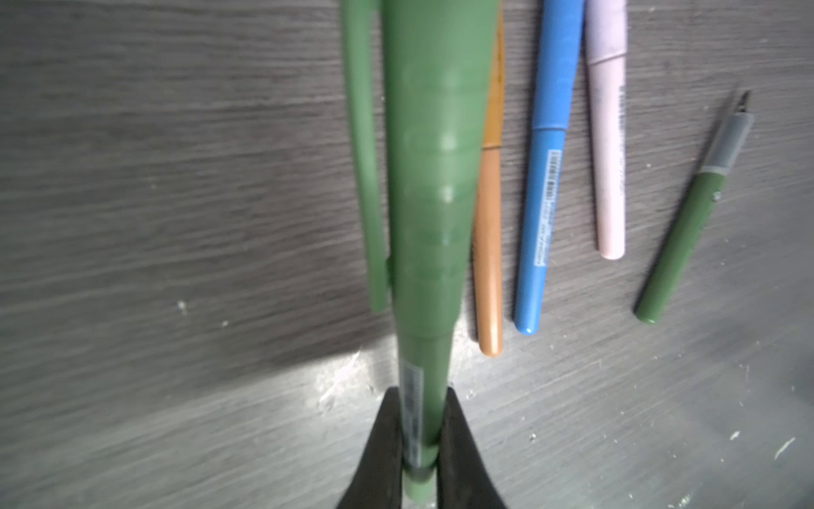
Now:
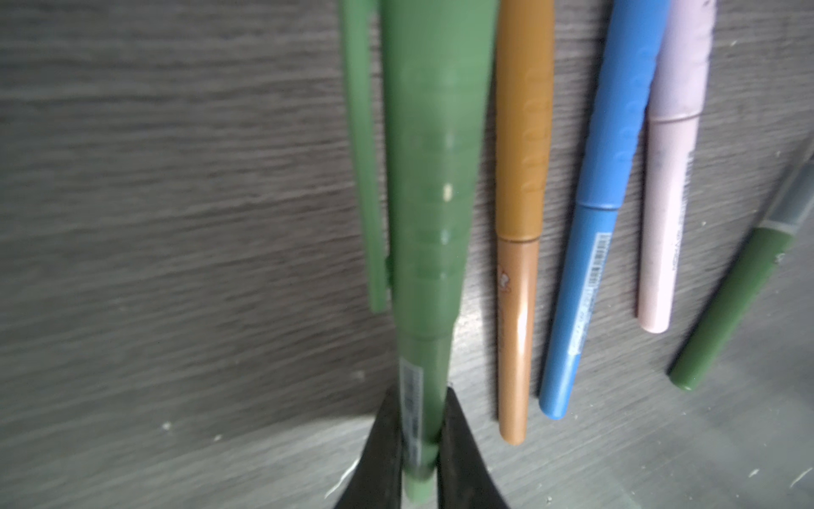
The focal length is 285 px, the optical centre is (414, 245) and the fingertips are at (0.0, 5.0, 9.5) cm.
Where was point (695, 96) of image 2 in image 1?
[618, 38]
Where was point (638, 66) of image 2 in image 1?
[568, 7]
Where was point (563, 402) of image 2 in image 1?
[535, 316]
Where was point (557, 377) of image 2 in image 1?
[527, 293]
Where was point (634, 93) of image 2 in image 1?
[567, 30]
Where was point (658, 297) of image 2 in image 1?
[612, 223]
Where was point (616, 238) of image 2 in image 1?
[571, 170]
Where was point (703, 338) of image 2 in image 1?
[661, 274]
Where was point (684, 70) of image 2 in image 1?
[606, 17]
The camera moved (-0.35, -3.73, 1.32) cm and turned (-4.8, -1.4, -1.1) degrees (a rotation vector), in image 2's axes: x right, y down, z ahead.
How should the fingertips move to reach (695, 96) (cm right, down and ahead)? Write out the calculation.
In image 1: (618, 38)
Lens distortion: small, but non-square pixels can throw off triangulation
Depth ~ 8.4 cm
Right of the camera ~ 8.4 cm
Down from the camera ~ -4.2 cm
From the fingertips = (right, down, depth) - fingertips = (8.4, -4.2, 8.4) - (0.0, 5.0, 9.5) = (8.4, -9.2, -1.1) cm
Would closing now pinch that exact spot? no
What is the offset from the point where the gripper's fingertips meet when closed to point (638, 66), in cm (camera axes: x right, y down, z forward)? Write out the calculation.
In image 1: (568, 7)
Lens distortion: small, but non-square pixels can throw off triangulation
Depth ~ 7.7 cm
Right of the camera ~ 6.1 cm
Down from the camera ~ -4.6 cm
From the fingertips = (right, down, depth) - fingertips = (6.1, -4.6, 7.7) - (0.0, 5.0, 9.5) = (6.1, -9.6, -1.8) cm
Would closing now pinch that exact spot? no
